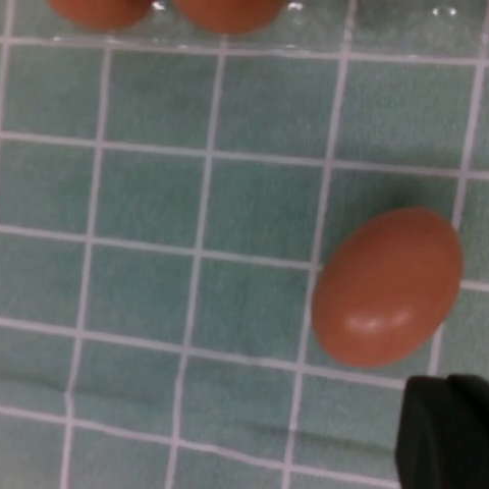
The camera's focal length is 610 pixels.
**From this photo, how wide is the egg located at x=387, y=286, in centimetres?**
about 4.6 cm

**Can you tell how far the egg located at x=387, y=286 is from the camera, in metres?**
about 0.216 m

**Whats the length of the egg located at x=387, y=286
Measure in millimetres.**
about 65 mm

